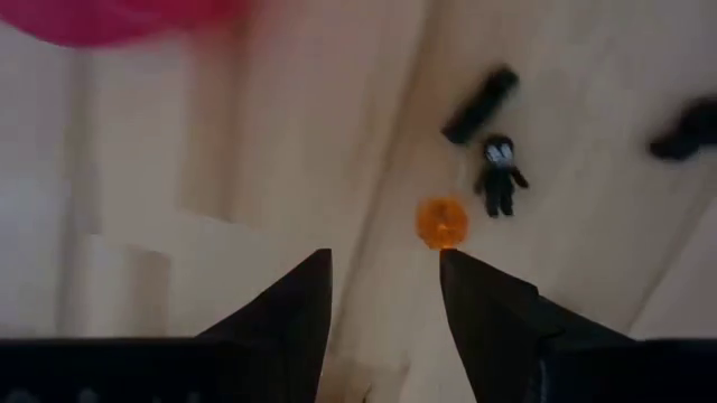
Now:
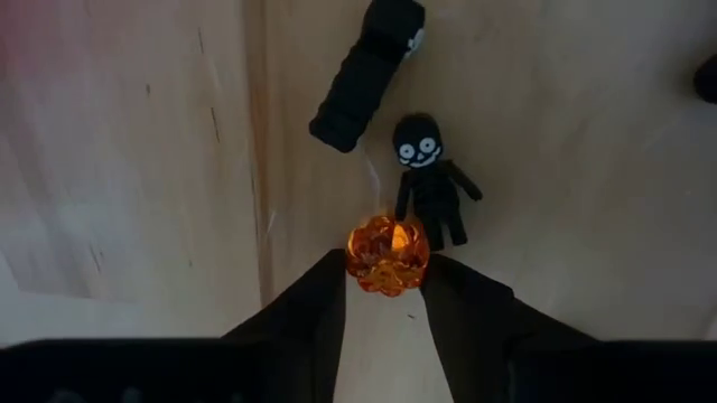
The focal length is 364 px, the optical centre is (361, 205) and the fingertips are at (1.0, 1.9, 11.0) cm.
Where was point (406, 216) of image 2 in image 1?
[481, 190]
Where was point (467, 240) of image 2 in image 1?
[515, 213]
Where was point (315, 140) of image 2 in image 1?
[440, 135]
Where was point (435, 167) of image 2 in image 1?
[507, 165]
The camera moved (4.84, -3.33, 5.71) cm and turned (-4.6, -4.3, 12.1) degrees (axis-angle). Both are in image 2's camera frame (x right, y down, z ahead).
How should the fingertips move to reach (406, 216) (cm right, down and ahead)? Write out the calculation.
Match in image 1: (481, 190)
Lens distortion: small
With the camera's turn undone = (481, 190) rotated by (4.6, 4.3, -12.1) degrees = (504, 131)
Disparity in x = 504 - 406 = 98 px
Pixels from centre = 504 - 361 = 143 px
Depth = (focal length * move right - pixels from centre * move ahead) / disparity = (364 * 4.84 - 143 * 5.71) / 98 = (1761.76 - 816.53) / 98 = 945.23 / 98 = 9.6 cm
Right of the camera = (x - centre x) * depth / focal length = (406 - 361) * 9.6 / 364 = 1.2 cm
Down from the camera = (y - centre y) * depth / focal length = (216 - 205) * 9.6 / 364 = 0.3 cm
From the fingertips = (right, down, depth) - fingertips = (1.2, 0.3, 9.6) - (1.0, 1.9, 11.0) = (0.2, -1.6, -1.4) cm
Between the fingers? no
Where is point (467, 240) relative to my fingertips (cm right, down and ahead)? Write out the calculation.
Match in image 1: (515, 213)
Lens distortion: small
With the camera's turn undone = (515, 213) rotated by (4.6, 4.3, -12.1) degrees = (544, 147)
Disparity in y = 147 - 240 = -93 px
Pixels from centre = 147 - 205 = -58 px
Depth = (focal length * move down - pixels from centre * move ahead) / disparity = (364 * (-3.33) - (-58) * 5.71) / (-93) = (-1212.12 - (-331.18)) / (-93) = -880.94 / (-93) = 9.5 cm
Right of the camera = (x - centre x) * depth / focal length = (467 - 361) * 9.5 / 364 = 2.8 cm
Down from the camera = (y - centre y) * depth / focal length = (240 - 205) * 9.5 / 364 = 0.9 cm
From the fingertips = (right, down, depth) - fingertips = (2.8, 0.9, 9.5) - (1.0, 1.9, 11.0) = (1.8, -1.0, -1.5) cm
Between the fingers? maybe
